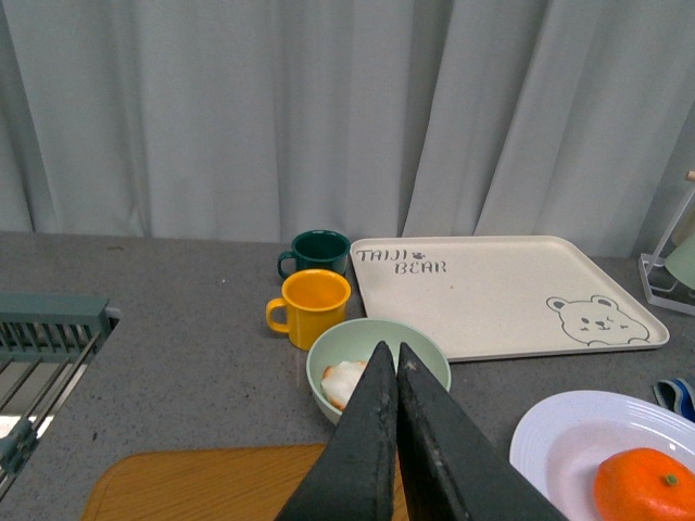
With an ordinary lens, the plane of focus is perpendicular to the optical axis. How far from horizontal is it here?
60°
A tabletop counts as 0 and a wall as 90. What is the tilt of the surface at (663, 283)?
7°
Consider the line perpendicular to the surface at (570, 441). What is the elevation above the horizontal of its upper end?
52°
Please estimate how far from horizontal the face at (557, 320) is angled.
2°
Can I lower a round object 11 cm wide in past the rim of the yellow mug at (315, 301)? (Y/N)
N
